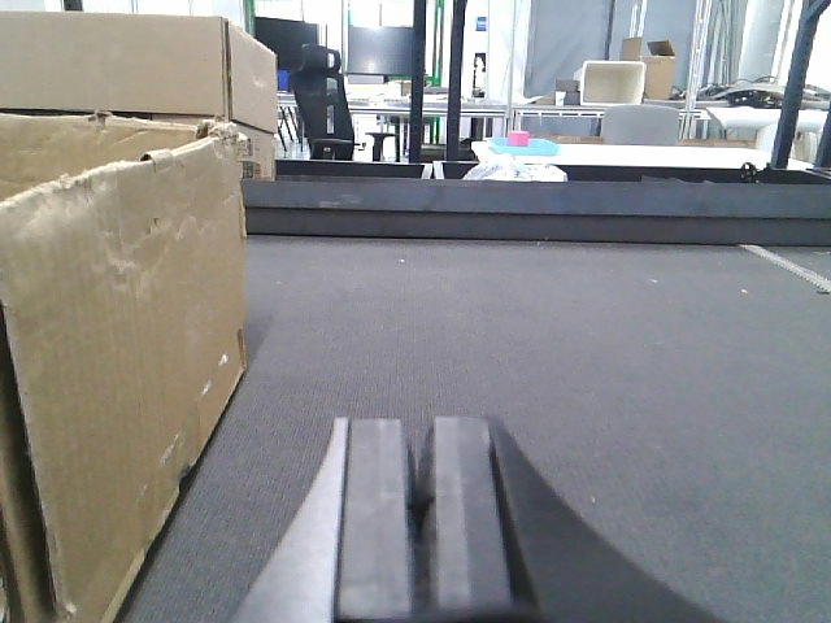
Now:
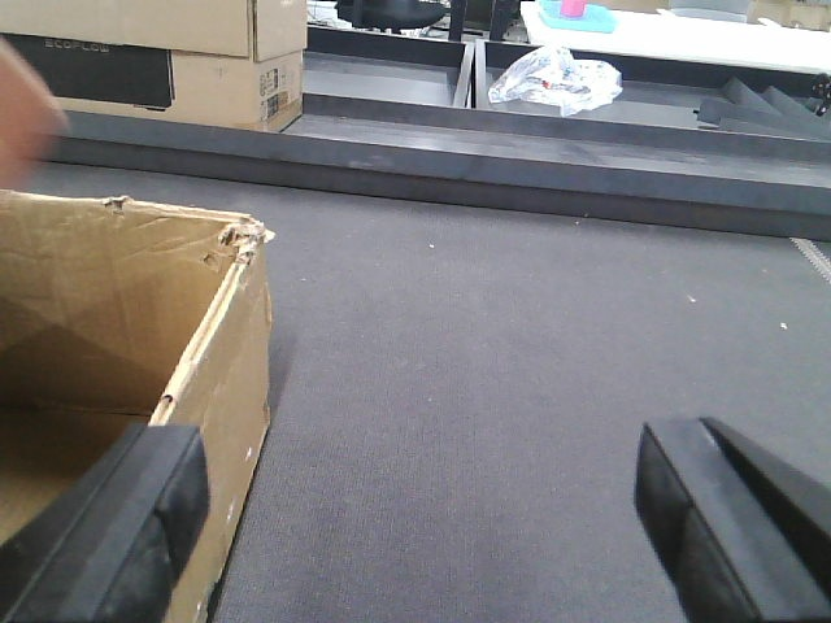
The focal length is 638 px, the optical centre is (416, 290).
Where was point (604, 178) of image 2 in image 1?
[557, 199]
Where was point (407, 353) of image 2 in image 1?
[382, 322]
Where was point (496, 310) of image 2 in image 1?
[468, 294]
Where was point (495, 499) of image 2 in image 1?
[479, 404]
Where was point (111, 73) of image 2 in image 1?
hidden
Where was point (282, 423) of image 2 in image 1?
[259, 368]
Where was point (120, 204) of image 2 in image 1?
[103, 118]
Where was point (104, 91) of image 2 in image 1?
hidden
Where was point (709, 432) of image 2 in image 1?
on the gripper
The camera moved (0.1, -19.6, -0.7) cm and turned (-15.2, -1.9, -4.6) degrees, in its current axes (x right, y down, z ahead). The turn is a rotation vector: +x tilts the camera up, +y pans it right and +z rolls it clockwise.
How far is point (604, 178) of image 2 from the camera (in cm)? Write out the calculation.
In image 1: (557, 199)
Lens distortion: small
Without the rotation = (557, 199) rotated by (15.2, 1.9, 4.6) degrees = (606, 28)
Disparity in y = 28 - 178 = -150 px
Pixels from centre = 28 - 290 = -262 px
Depth = (focal length * move down - pixels from centre * move ahead) / disparity = (638 * (-19.6) - (-262) * (-0.7)) / (-150) = (-12504.8 - 183.4) / (-150) = -12688.2 / (-150) = 84.6 cm
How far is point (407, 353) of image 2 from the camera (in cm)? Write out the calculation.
In image 1: (382, 322)
Lens distortion: small
Without the rotation = (382, 322) rotated by (15.2, 1.9, 4.6) degrees = (407, 149)
Disparity in y = 149 - 353 = -204 px
Pixels from centre = 149 - 290 = -141 px
Depth = (focal length * move down - pixels from centre * move ahead) / disparity = (638 * (-19.6) - (-141) * (-0.7)) / (-204) = (-12504.8 - 98.7) / (-204) = -12603.5 / (-204) = 61.8 cm
